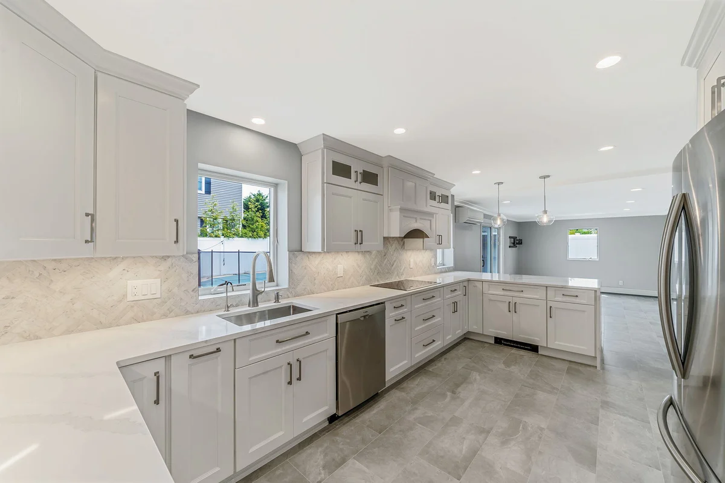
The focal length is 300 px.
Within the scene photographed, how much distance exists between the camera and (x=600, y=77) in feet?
5.93

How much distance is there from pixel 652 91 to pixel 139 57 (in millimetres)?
3152

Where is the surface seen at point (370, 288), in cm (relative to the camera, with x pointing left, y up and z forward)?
(-10, -55, 348)

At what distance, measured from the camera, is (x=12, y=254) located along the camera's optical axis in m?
1.16

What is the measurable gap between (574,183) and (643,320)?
10.8 ft

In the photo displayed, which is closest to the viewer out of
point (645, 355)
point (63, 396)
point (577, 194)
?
point (63, 396)

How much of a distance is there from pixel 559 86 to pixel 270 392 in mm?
2724

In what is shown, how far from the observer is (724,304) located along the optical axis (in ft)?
2.42

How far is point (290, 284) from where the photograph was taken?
282 cm

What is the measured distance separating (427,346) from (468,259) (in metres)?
3.60

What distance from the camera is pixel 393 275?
417 cm

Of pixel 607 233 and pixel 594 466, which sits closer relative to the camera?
pixel 594 466

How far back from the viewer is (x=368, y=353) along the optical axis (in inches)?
102

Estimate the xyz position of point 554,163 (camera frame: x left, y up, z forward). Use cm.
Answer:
(-236, 96, 363)

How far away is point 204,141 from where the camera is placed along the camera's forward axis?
227cm

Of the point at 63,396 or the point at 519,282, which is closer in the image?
the point at 63,396

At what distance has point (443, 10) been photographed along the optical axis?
130cm

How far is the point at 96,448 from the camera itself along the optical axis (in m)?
0.73

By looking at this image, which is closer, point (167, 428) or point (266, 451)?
point (167, 428)

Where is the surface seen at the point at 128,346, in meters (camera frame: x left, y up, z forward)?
(1.20, -0.54, 1.51)

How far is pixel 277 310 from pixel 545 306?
3328mm

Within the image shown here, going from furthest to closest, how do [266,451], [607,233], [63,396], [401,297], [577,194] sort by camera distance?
[607,233] → [577,194] → [401,297] → [266,451] → [63,396]

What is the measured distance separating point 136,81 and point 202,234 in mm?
1116
